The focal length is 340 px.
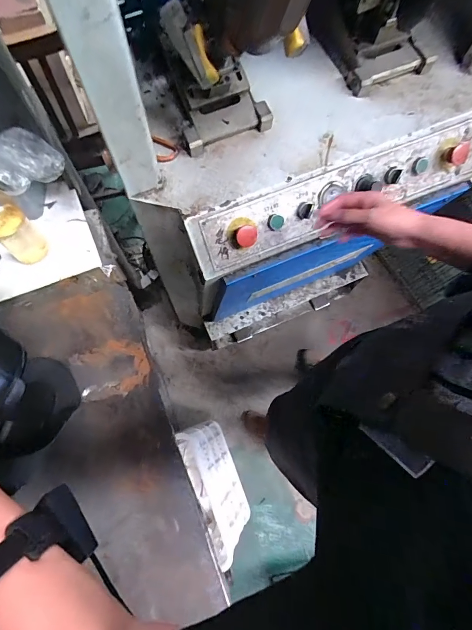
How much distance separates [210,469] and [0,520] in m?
0.78

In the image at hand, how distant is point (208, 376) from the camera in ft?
4.65

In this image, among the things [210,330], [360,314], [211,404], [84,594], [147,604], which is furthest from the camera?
[360,314]

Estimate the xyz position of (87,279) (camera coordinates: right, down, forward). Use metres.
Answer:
(-0.316, -0.076, 0.707)

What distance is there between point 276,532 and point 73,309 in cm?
110.0

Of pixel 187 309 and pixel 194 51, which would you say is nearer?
pixel 194 51

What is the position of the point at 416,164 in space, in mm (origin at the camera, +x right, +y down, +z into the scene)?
(365, -305, 723)

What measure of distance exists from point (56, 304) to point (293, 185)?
0.53 metres

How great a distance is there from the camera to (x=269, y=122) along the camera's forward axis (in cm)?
66.9

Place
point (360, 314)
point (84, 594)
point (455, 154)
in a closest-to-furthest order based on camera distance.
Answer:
point (84, 594) < point (455, 154) < point (360, 314)

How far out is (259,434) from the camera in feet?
4.40

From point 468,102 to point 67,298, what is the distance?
0.91m

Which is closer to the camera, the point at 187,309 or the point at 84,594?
the point at 84,594

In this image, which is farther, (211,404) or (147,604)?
(211,404)

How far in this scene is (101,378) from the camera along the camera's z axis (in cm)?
65.4

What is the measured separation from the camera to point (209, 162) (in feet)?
2.13

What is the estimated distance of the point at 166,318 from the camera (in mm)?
1487

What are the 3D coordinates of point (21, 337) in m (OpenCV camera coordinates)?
(-0.427, 0.045, 0.653)

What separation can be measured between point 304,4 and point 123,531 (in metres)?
0.78

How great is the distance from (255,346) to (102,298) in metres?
0.87

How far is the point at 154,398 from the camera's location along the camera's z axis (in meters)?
0.67

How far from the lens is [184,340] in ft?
5.05

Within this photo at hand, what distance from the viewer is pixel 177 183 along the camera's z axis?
2.098 ft
